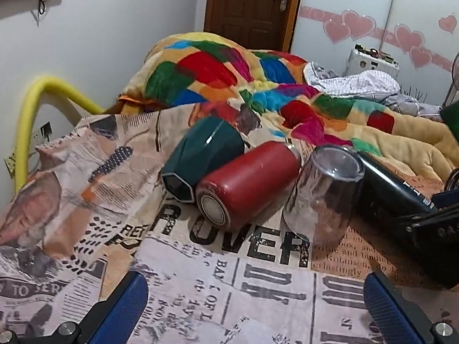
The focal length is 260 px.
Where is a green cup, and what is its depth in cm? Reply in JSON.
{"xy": [212, 143], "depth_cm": 26.6}
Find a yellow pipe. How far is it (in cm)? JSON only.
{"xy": [50, 84], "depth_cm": 79.9}
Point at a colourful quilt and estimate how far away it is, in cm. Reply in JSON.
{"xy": [207, 71], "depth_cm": 63.0}
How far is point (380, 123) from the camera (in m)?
0.701
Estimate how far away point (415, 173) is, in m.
0.590
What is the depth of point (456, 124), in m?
0.145
